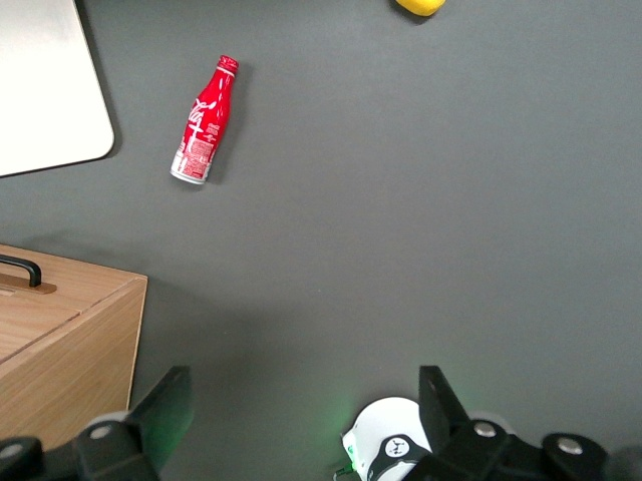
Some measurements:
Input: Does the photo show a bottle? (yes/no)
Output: Yes.
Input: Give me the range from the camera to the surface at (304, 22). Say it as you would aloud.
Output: Fifty-eight centimetres.
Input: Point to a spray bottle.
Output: No spray bottle in view.
